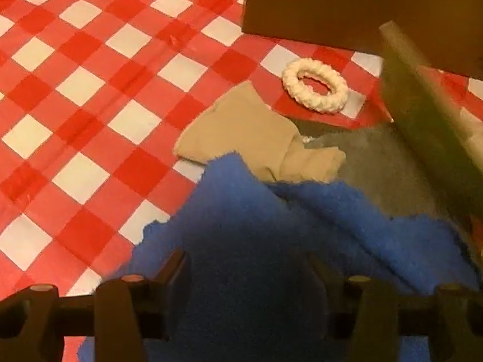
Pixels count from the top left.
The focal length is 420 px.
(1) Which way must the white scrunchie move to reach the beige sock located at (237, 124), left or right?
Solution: left
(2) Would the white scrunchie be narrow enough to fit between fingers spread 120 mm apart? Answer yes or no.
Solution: yes
